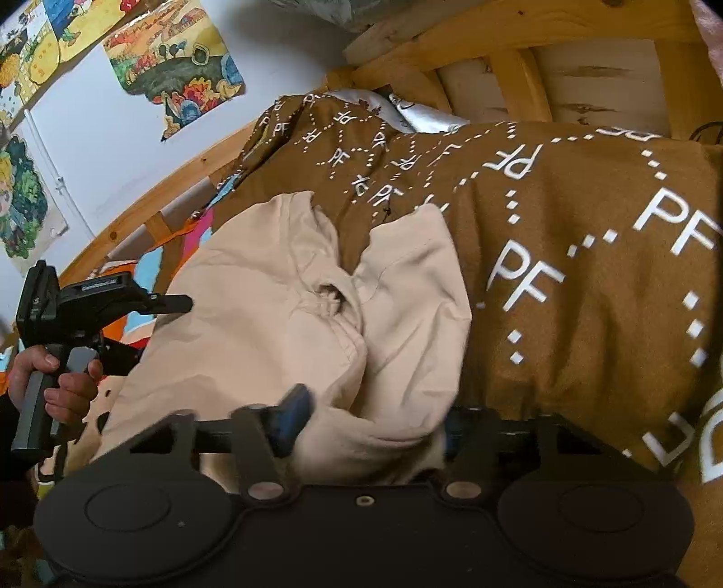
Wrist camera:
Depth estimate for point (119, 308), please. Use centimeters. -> About 24.3 centimeters.
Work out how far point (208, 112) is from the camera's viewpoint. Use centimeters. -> About 63.3 centimeters.
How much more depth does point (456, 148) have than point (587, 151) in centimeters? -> About 11.1 centimeters.
